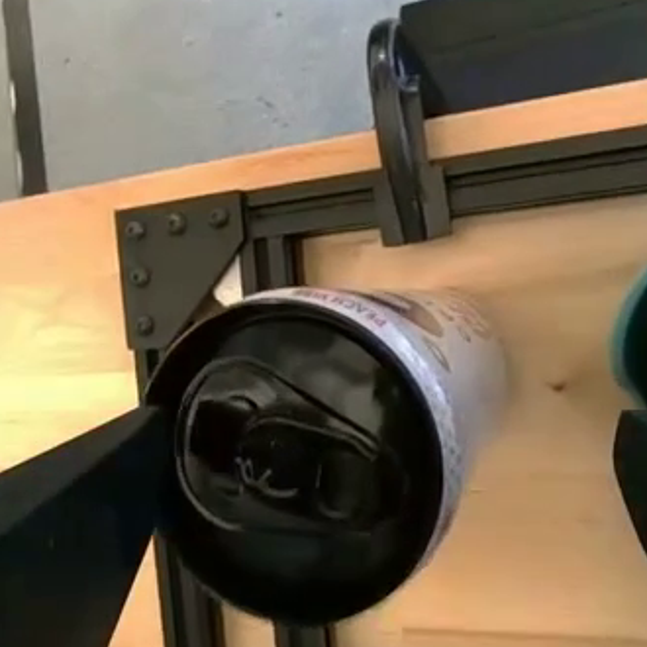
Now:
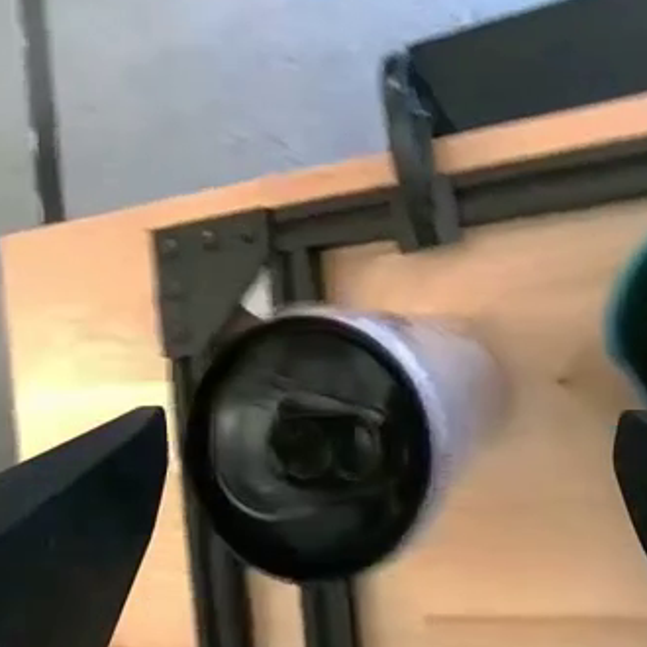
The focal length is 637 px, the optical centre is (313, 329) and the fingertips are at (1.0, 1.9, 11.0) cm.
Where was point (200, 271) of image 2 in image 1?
[168, 257]
